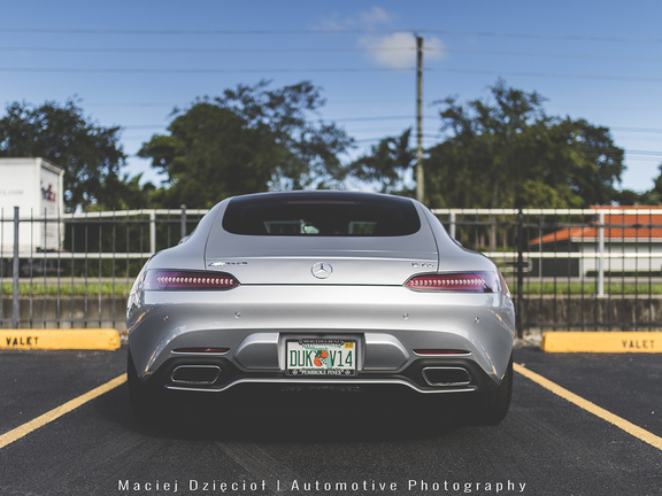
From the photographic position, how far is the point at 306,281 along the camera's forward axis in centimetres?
278

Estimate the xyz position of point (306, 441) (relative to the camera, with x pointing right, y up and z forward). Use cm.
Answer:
(-14, -106, 318)

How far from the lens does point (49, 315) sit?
8.09 metres

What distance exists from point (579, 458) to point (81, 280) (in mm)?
10926

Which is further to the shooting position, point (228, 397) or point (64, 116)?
point (64, 116)

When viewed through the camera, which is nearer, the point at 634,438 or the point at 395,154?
the point at 634,438

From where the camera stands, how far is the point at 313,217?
3.73 meters

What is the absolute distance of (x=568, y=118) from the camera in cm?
3098

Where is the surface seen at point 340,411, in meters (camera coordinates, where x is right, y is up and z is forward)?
(0.06, -1.08, 3.84)

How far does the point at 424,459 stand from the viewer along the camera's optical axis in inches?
114

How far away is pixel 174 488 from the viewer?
8.18 ft

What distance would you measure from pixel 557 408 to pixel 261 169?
30.6 metres

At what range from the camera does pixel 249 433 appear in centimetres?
330

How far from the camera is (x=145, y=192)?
163 ft

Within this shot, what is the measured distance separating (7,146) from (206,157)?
12.4m

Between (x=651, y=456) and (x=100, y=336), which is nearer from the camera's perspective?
(x=651, y=456)

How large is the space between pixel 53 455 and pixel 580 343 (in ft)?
18.2

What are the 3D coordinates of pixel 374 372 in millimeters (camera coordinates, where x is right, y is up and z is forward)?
(204, -591, 2759)

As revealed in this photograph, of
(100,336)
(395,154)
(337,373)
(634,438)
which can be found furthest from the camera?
(395,154)

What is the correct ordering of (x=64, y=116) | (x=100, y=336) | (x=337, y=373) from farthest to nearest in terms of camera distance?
(x=64, y=116) > (x=100, y=336) > (x=337, y=373)

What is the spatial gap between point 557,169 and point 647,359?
90.2 feet

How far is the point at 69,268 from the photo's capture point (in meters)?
15.1

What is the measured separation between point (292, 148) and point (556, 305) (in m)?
28.4
